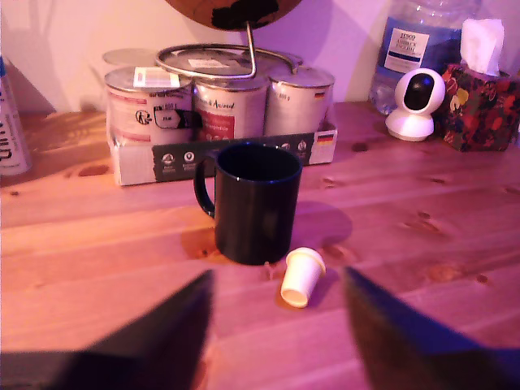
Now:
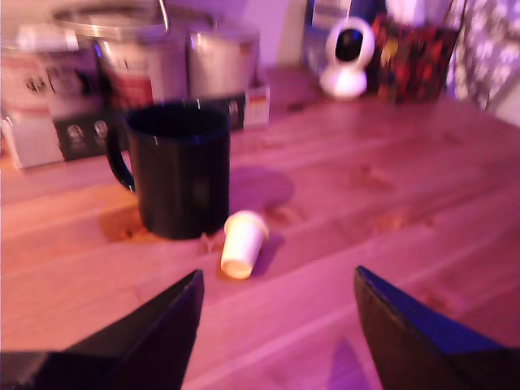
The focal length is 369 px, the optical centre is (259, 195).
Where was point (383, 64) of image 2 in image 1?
[452, 111]
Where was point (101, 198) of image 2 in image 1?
[183, 218]
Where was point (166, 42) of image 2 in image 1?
[251, 88]
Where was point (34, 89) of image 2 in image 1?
[141, 122]
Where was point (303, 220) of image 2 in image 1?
[358, 260]
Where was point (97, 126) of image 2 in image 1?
[186, 156]
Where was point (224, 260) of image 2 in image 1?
[284, 289]
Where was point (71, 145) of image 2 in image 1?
[164, 170]
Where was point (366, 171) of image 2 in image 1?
[424, 218]
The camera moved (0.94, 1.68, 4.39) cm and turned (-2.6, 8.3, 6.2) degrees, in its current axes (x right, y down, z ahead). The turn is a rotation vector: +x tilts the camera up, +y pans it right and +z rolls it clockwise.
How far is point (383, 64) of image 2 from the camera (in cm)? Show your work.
In image 1: (452, 111)
Lens distortion: small
Corrected for the turn = (452, 111) rotated by (2.6, -8.3, -6.2) degrees = (380, 82)
Disparity in y = 82 − 64 = 18 px
Pixels from centre = 82 − 195 = -113 px
Depth = (focal length × move down − pixels from centre × move ahead) ÷ disparity = (369 × 1.68 − (-113) × 4.39) ÷ 18 = (619.92 − (-496.07)) ÷ 18 = 1115.99 ÷ 18 = 62.0 cm
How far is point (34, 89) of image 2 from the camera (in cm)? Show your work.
In image 1: (141, 122)
Lens distortion: small
Corrected for the turn = (141, 122) rotated by (2.6, -8.3, -6.2) degrees = (68, 117)
Disparity in x = 68 − 34 = 34 px
Pixels from centre = 68 − 259 = -191 px
Depth = (focal length × move right − pixels from centre × move ahead) ÷ disparity = (369 × 0.94 − (-191) × 4.39) ÷ 34 = (346.86 − (-838.49)) ÷ 34 = 1185.35 ÷ 34 = 34.9 cm
